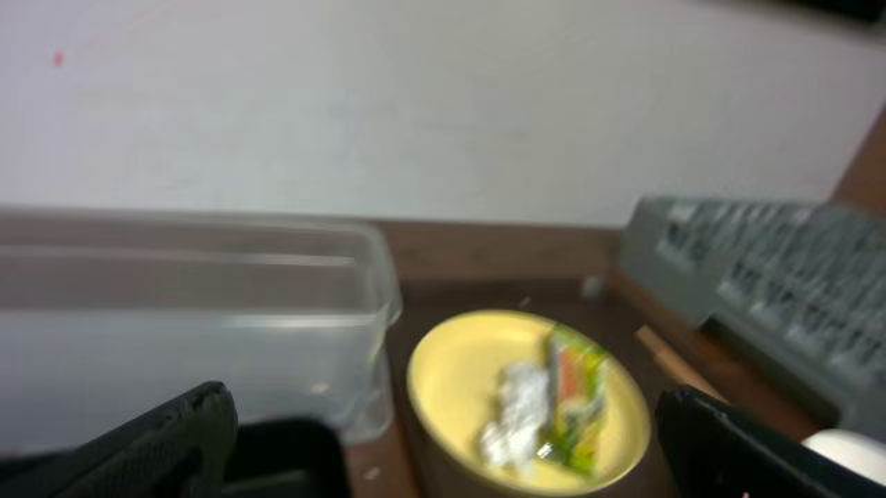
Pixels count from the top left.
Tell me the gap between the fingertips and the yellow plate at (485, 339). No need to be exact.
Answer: 32 centimetres
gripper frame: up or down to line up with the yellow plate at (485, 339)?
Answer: down
